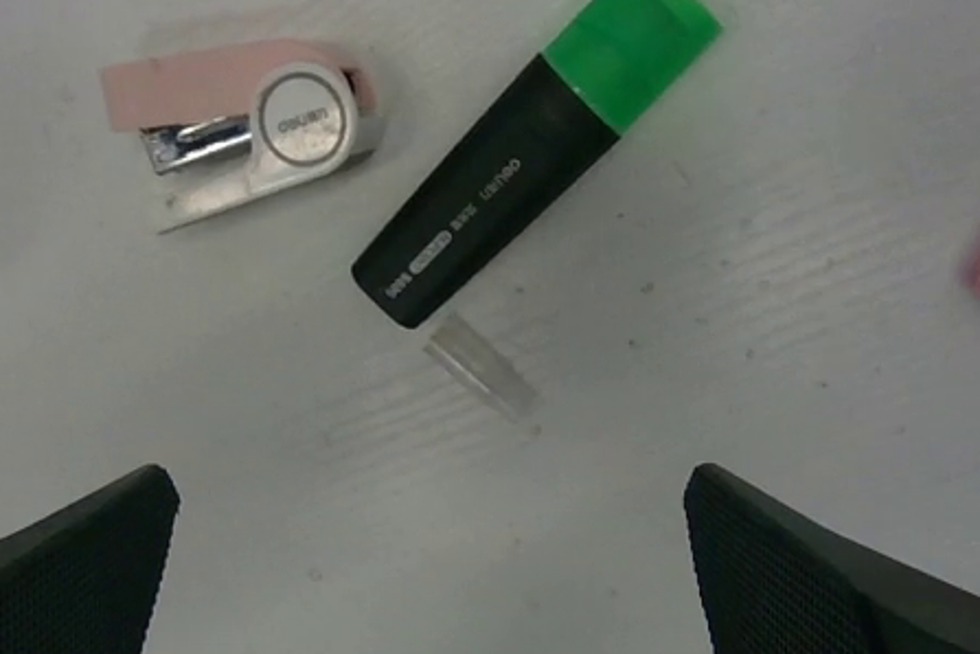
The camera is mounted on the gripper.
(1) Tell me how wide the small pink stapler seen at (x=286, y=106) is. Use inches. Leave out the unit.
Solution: 1.4
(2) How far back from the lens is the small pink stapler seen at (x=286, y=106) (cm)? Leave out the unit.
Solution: 19.4
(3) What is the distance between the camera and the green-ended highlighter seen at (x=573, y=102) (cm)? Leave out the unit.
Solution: 19.2
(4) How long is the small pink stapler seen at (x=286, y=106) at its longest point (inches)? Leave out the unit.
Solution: 2.2
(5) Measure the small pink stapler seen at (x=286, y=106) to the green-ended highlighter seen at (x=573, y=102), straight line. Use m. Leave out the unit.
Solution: 0.065
